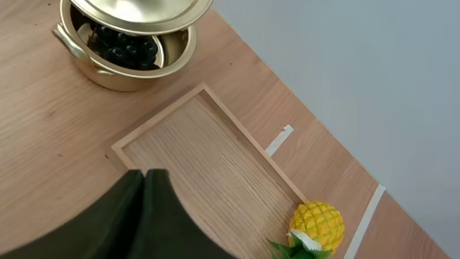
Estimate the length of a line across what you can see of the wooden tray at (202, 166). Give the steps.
Actual size ≈ 19.4 cm
Opposite edges: (156, 114), (266, 239)
Size in pixels = √((266 - 156)² + (239 - 114)²) = 167 px
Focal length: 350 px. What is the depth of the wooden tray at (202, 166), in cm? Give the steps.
Depth = focal length × actual size / size in pixels = 350 × 19.4 / 167 = 40.7 cm
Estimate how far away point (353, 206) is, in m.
0.493
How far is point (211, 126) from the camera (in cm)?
45.8
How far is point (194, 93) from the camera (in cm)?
45.5
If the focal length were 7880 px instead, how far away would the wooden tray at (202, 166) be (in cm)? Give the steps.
Depth = focal length × actual size / size in pixels = 7880 × 19.4 / 167 = 915.4 cm
